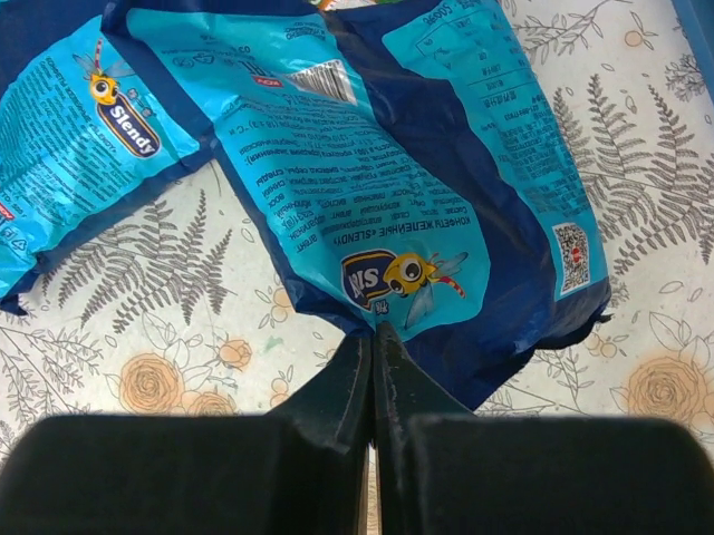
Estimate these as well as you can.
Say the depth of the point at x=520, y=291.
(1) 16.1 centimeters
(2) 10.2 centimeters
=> 1
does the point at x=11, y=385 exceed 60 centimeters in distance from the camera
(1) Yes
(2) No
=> 2
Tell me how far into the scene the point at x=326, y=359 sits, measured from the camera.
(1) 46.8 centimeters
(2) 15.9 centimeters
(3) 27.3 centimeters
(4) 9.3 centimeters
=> 3
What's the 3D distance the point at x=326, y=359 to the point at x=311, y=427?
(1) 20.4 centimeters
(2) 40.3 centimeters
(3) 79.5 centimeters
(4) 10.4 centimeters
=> 1
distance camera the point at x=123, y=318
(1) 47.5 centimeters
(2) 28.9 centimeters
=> 2
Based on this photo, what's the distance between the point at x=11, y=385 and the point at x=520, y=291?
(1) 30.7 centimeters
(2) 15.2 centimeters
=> 1
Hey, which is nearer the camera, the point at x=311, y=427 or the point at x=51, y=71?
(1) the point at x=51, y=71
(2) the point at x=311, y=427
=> 2
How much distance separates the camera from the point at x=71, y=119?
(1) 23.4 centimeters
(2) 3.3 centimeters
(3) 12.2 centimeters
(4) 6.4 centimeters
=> 1
